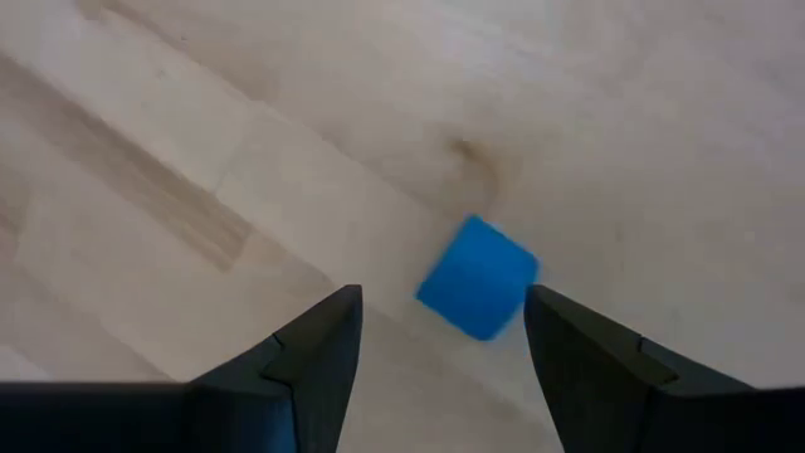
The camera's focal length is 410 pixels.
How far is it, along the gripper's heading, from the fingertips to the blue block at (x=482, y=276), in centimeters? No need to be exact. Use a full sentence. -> For the fingertips to be even with the blue block at (x=482, y=276), the arm must advance 3cm.
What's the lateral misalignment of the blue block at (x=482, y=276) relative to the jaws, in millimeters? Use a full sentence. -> Seen from the wrist camera, the blue block at (x=482, y=276) is offset from the fingertips by 16mm to the right.
